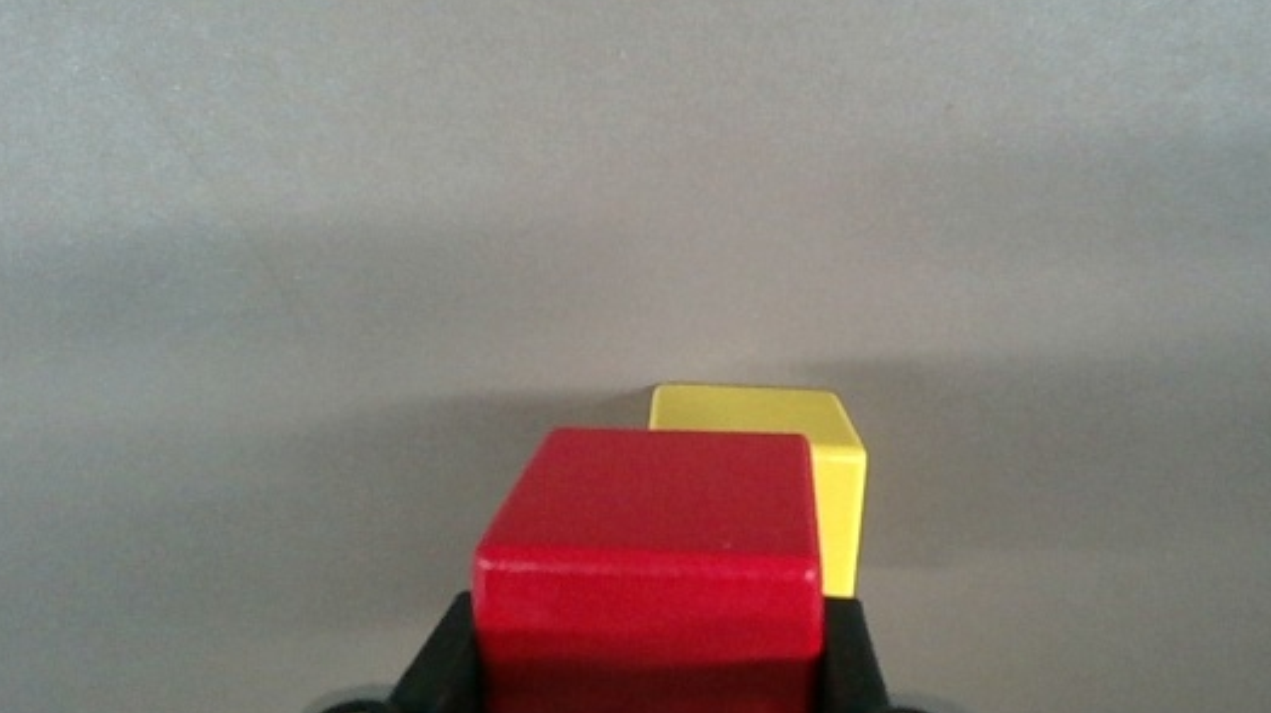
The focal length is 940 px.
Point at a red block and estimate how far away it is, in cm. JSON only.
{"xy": [646, 590], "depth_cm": 13.4}
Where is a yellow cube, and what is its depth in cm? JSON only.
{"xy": [685, 403], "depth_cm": 24.8}
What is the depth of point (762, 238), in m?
0.253
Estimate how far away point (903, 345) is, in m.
0.260
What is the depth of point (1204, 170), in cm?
25.1
